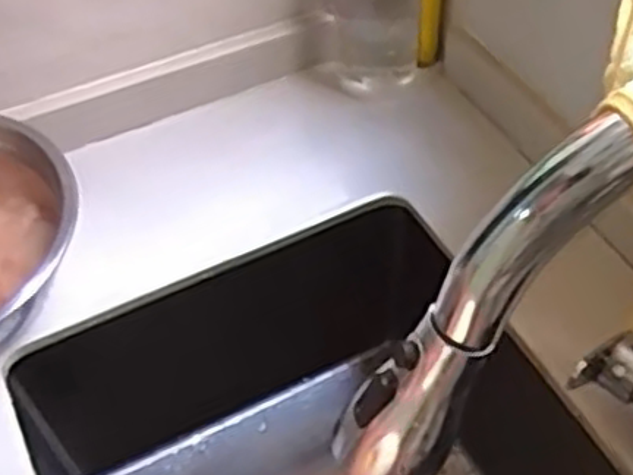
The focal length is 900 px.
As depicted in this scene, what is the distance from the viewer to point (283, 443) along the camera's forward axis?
0.869 metres

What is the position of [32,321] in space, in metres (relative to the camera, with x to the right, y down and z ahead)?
(-0.208, 0.062, 0.671)

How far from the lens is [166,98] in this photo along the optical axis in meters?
0.821

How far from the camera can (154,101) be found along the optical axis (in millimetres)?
817

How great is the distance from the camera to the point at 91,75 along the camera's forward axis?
2.567 ft

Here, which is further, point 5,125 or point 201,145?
point 201,145

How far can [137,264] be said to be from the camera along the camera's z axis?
2.337 ft

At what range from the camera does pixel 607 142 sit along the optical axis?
0.295 meters

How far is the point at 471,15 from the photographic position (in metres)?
0.878

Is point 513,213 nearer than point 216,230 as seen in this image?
Yes

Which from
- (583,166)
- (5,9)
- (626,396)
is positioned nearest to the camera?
(583,166)

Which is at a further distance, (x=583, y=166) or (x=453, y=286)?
(x=453, y=286)

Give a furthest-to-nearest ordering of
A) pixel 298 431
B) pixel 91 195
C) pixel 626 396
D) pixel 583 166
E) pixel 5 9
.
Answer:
pixel 298 431
pixel 91 195
pixel 5 9
pixel 626 396
pixel 583 166

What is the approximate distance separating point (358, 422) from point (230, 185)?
0.441 metres

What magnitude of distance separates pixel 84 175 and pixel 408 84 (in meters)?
0.312

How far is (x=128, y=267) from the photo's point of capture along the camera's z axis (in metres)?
0.708

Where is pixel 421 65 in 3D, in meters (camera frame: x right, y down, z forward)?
(0.104, -0.170, 0.878)

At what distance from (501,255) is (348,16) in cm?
55.4

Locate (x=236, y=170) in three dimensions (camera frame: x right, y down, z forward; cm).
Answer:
(-7.0, -5.9, 79.9)

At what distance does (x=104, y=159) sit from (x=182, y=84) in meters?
0.098

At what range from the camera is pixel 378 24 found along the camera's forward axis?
2.722ft

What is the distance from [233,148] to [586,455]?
0.494 m

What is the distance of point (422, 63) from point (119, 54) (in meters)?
0.290
